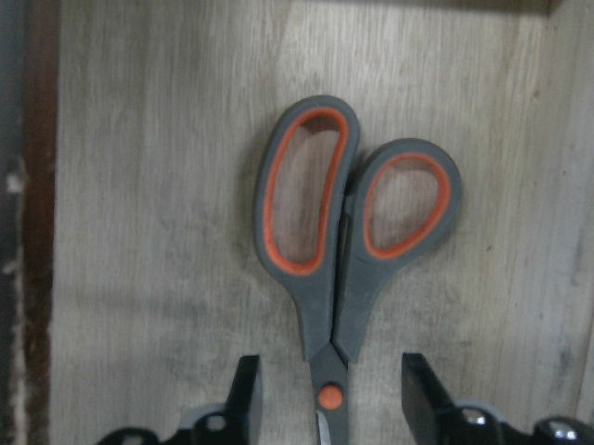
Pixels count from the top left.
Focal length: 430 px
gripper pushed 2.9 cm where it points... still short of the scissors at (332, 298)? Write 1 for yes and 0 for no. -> 0
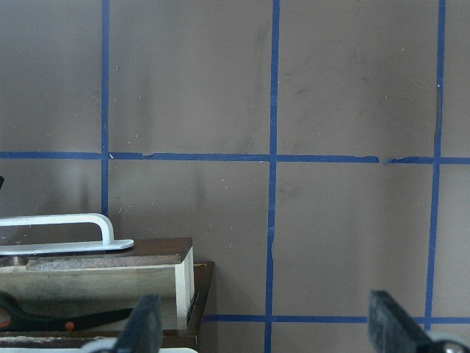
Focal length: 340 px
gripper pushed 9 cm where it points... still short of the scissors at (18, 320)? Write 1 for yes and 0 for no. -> 1
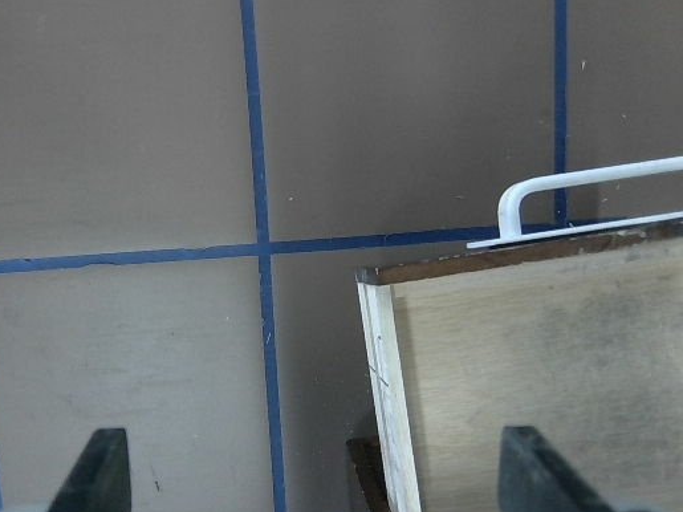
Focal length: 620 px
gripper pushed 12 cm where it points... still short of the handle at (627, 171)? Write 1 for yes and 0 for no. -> 1
